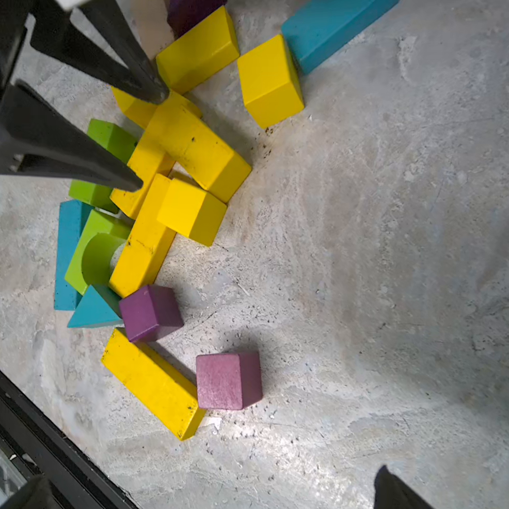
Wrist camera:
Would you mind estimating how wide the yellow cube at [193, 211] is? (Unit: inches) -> 1.6 in
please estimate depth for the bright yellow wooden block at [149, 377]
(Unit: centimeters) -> 24.8 cm
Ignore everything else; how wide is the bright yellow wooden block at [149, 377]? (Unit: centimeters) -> 3.3 cm
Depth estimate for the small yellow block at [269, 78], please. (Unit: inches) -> 8.2 in
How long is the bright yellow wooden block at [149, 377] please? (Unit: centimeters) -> 9.0 cm
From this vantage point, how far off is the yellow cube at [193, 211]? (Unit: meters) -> 0.225 m
